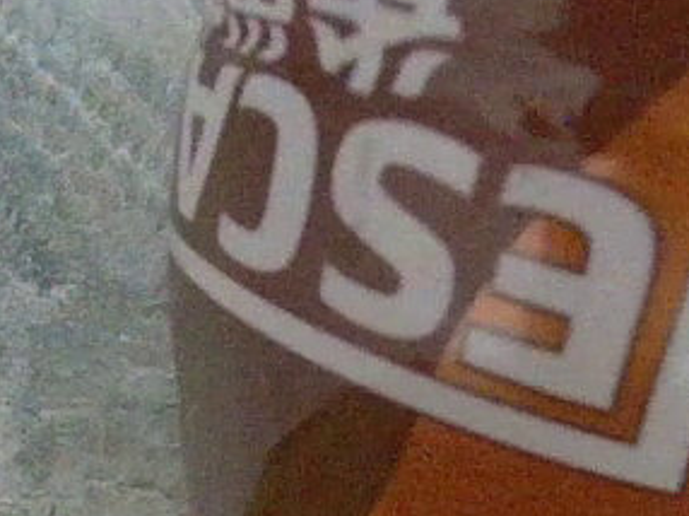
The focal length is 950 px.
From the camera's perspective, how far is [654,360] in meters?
0.041

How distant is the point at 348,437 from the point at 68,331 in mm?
60

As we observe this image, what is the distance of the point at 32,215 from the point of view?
99 mm

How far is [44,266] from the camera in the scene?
9.9cm

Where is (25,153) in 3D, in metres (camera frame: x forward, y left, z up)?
(0.099, 0.032, 0.010)

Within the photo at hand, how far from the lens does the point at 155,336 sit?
0.325ft

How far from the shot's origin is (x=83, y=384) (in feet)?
0.327

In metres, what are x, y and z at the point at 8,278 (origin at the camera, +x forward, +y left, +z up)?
(0.099, 0.034, -0.002)

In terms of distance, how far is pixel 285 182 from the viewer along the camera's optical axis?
4.7 centimetres

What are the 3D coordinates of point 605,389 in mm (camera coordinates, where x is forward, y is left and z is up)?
(41, -12, -6)

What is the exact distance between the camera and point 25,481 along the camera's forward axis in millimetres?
101

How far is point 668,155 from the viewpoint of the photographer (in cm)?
4.0

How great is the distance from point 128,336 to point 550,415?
65 millimetres

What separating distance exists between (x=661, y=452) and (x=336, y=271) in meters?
0.017

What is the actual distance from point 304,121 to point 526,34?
11 millimetres

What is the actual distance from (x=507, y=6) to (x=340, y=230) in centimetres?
1.2

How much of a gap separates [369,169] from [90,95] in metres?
0.062

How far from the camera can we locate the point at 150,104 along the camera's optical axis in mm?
98
